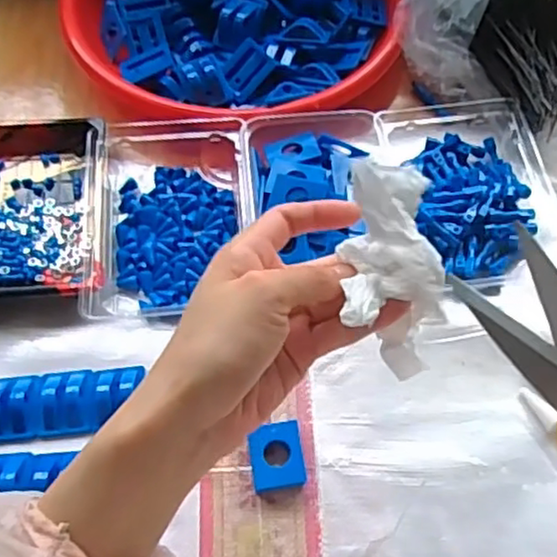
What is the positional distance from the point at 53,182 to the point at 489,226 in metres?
0.344

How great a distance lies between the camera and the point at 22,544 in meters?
0.263

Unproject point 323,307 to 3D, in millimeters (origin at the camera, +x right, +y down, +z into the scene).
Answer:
(24, 15, 336)

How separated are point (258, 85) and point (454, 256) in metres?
0.223

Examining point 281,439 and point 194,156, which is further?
point 194,156

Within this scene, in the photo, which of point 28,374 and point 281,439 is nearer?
point 281,439

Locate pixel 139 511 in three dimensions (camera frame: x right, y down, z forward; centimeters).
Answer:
(-5.9, 10.0, 28.2)

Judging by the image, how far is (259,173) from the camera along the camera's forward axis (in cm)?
51.2

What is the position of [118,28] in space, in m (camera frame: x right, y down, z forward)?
(-0.138, -0.218, 0.619)

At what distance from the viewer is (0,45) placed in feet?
2.129

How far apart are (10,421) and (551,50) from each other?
0.513 m

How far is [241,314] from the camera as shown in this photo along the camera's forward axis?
0.938ft

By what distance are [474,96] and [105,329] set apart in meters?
0.357

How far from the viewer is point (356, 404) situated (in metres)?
0.444

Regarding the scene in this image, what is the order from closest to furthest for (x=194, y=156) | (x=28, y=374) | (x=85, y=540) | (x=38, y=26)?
(x=85, y=540) < (x=28, y=374) < (x=194, y=156) < (x=38, y=26)

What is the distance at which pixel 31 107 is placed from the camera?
0.599 metres

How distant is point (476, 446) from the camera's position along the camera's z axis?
0.423 metres

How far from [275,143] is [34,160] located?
197 mm

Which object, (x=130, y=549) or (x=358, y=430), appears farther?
(x=358, y=430)

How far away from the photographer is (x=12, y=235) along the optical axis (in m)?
0.520

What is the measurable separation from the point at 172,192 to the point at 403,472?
0.282m

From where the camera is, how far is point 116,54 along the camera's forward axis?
0.614 m

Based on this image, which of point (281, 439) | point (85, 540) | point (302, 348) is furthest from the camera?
point (281, 439)
